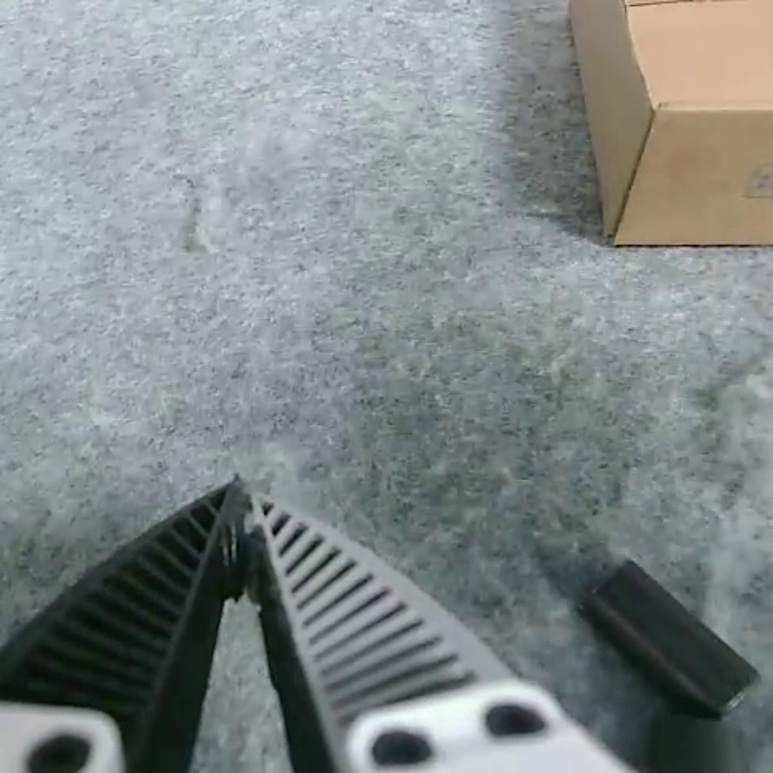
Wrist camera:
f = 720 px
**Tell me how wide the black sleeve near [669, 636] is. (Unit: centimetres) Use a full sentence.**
The breadth of the black sleeve near [669, 636] is about 1.7 centimetres.

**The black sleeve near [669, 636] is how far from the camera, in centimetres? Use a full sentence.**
The black sleeve near [669, 636] appears at a camera distance of 15.5 centimetres.

